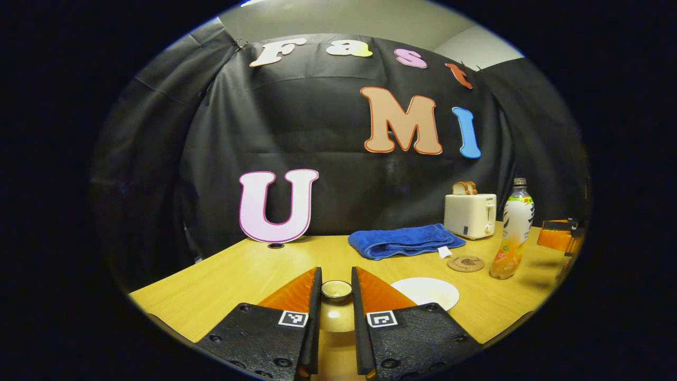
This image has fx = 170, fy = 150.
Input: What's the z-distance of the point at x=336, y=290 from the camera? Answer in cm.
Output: 11.9 cm
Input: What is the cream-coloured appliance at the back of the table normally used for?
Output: It is used for toasting slices of bread.
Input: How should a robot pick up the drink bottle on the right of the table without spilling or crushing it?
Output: Grip it gently around the middle and keep it upright.
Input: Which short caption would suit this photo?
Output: Robot gripper at a breakfast table
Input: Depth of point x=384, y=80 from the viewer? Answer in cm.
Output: 58.0 cm
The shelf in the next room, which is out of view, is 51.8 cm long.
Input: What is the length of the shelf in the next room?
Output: 51.8 cm
